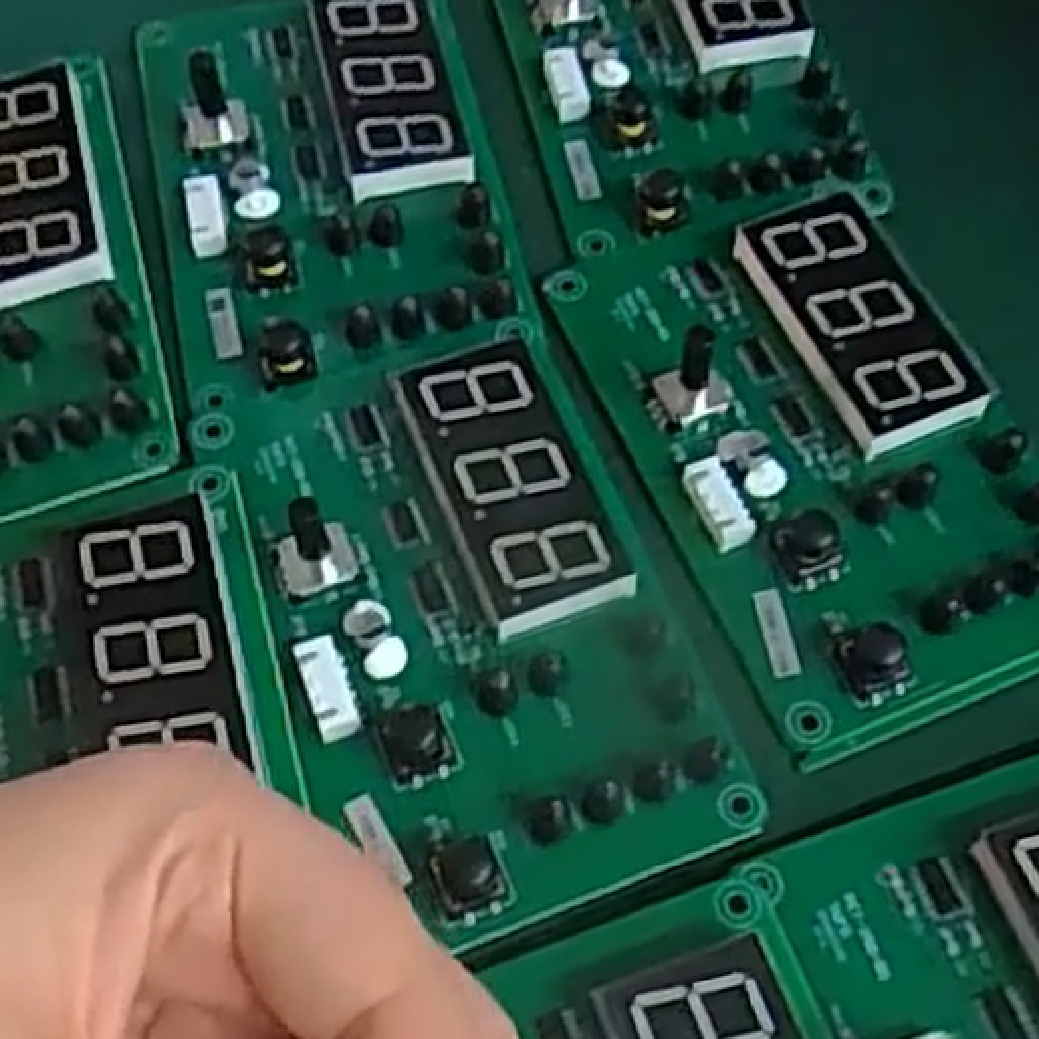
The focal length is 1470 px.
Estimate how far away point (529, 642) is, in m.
0.270
